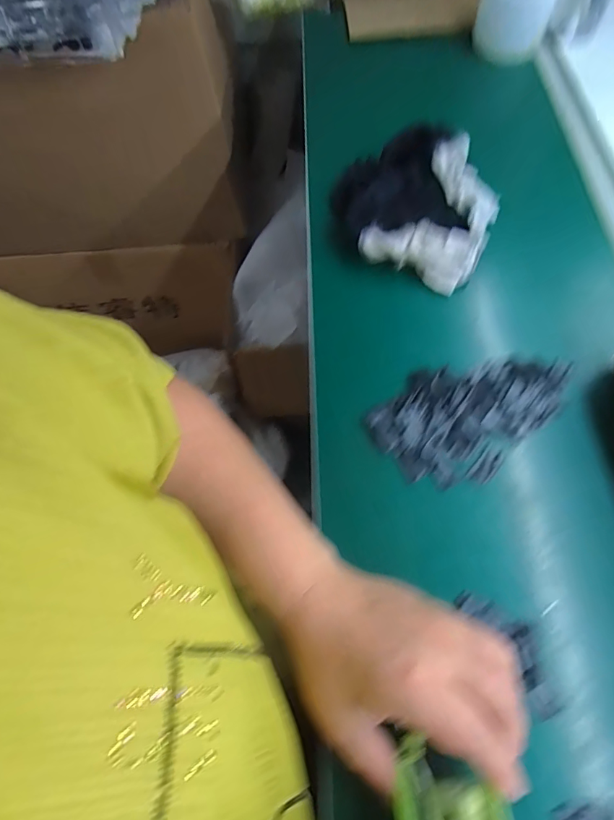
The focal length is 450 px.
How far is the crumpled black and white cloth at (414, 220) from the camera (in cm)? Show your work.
Edge pixels: (337, 180), (485, 248)
Actual span: about 16.0 cm
Span in the image = sqrt((485 - 337)^2 + (248 - 180)^2) = 163 px
Depth = focal length * actual span / span in the image = 450 * 16.0 / 163 = 44.2 cm
